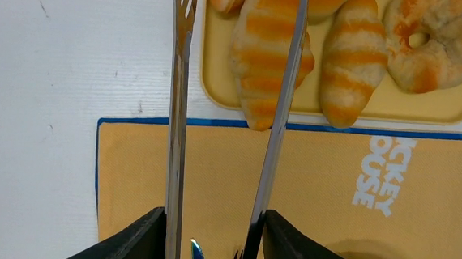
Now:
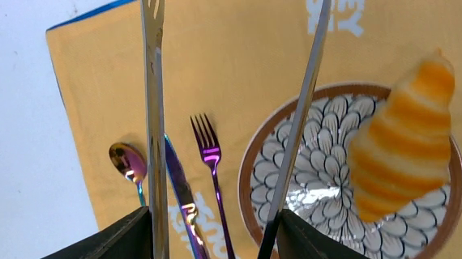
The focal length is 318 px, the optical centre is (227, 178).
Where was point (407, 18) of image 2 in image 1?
[422, 214]
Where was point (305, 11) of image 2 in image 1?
[355, 186]
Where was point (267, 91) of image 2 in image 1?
hidden
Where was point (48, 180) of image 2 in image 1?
out of view
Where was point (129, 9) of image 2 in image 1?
[200, 130]
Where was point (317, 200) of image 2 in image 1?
out of view
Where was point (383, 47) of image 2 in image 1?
[401, 230]
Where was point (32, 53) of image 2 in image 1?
[72, 133]
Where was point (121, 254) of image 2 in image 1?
on the gripper
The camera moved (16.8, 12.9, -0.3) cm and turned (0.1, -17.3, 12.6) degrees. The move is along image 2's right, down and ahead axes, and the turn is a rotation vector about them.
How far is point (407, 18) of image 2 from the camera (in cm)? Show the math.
Match in image 1: (422, 214)
Lens distortion: small
With the camera's turn undone = (422, 214) rotated by (-0.1, 17.3, -12.6) degrees = (595, 156)
Parallax in x = 595 - 407 = 188 px
Pixels from centre = 595 - 227 = 368 px
Depth = (focal length · move right - pixels from centre · move ahead) / parallax = (318 · 16.8 - 368 · (-0.3)) / 188 = (5342.4 - (-110.4)) / 188 = 5452.8 / 188 = 29.0 cm
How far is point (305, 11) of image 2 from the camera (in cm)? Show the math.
Match in image 1: (355, 186)
Lens distortion: small
With the camera's turn undone = (355, 186) rotated by (-0.1, 17.3, -12.6) degrees = (484, 143)
Parallax in x = 484 - 305 = 179 px
Pixels from centre = 484 - 227 = 257 px
Depth = (focal length · move right - pixels from centre · move ahead) / parallax = (318 · 16.8 - 257 · (-0.3)) / 179 = (5342.4 - (-77.1)) / 179 = 5419.5 / 179 = 30.3 cm
